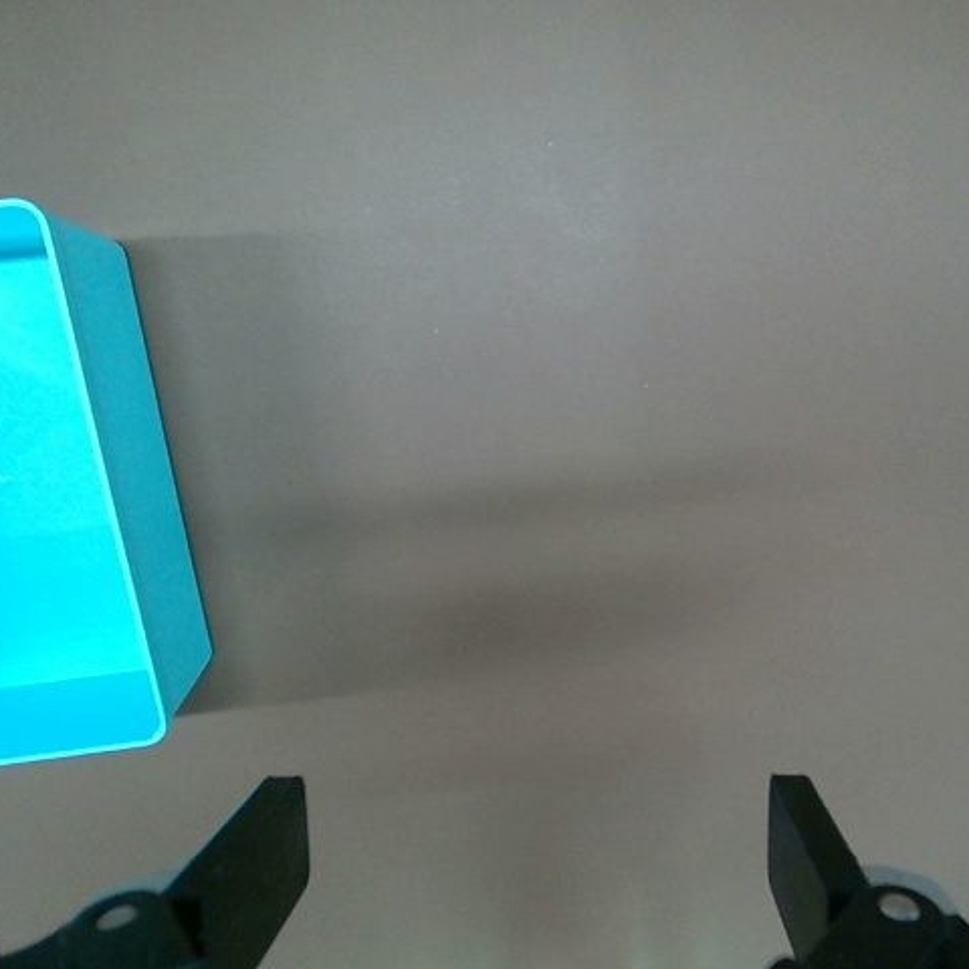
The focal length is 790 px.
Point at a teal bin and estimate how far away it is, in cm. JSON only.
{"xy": [73, 644], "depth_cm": 56.6}
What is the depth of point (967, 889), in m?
0.678
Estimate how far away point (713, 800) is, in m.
0.637
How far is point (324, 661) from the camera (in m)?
0.583
